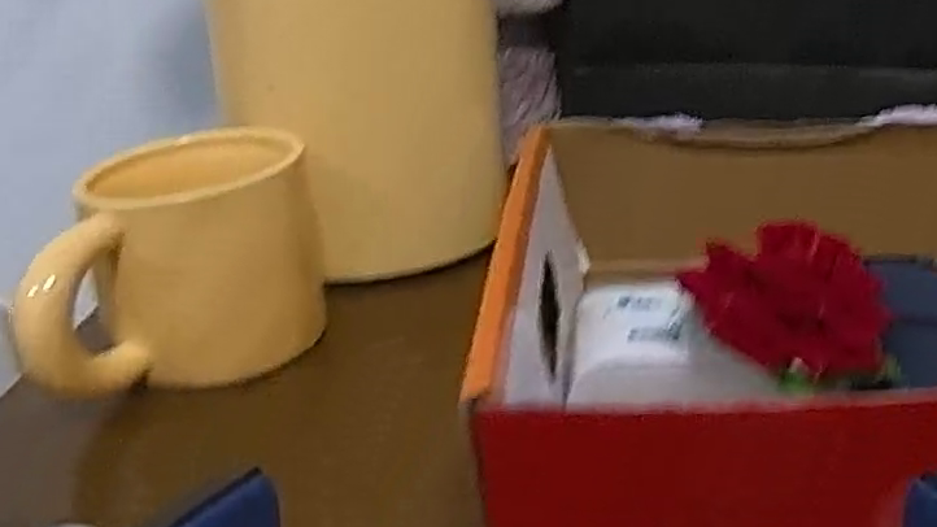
The red rose near (x=797, y=306) measures 5 cm across.
Seen from the camera, of the cardboard box near (x=631, y=523) and the red rose near (x=797, y=306) the further one is the red rose.
The camera depth at the yellow mug near (x=199, y=235) is 32 cm.
